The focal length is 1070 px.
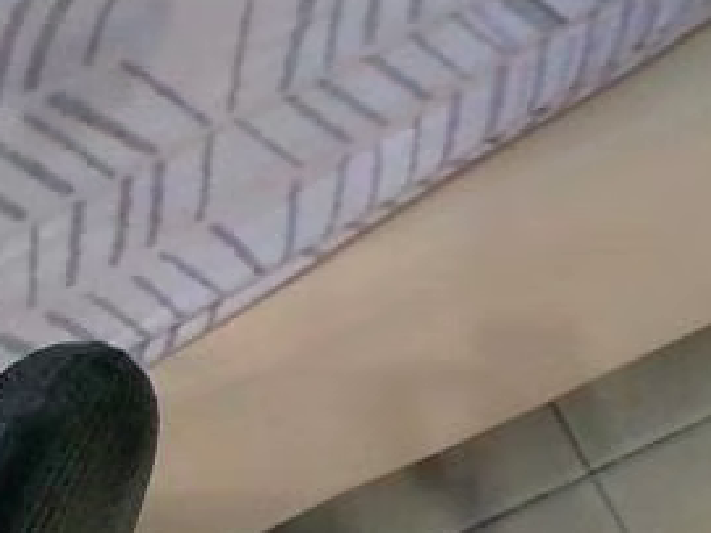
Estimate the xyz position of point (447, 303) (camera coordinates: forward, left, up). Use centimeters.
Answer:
(44.2, -3.8, -1.6)

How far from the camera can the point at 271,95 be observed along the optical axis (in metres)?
0.338

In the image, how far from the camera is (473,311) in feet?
1.488

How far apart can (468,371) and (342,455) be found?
2.96 inches

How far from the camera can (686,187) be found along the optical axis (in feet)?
1.460

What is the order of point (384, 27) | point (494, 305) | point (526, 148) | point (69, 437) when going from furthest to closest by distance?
point (494, 305), point (526, 148), point (384, 27), point (69, 437)

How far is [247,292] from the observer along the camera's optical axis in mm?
392

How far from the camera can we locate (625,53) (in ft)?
1.245

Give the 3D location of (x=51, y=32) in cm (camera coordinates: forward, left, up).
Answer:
(30.2, 8.4, 6.5)

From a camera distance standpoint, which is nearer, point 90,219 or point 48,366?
point 48,366

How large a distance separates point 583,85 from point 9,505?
33.7cm

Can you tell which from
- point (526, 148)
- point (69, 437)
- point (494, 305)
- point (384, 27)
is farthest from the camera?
point (494, 305)

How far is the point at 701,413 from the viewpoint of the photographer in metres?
0.645

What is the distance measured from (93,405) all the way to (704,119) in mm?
378

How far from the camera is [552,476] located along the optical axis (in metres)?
0.649

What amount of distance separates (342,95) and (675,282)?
8.98 inches

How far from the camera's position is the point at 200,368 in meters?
0.414

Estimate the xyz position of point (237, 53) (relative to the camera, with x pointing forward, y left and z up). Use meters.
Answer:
(0.325, 0.035, 0.064)

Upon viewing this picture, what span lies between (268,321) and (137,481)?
309 millimetres

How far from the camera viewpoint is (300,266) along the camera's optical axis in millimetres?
393

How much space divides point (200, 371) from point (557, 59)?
178 mm

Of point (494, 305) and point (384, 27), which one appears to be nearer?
point (384, 27)
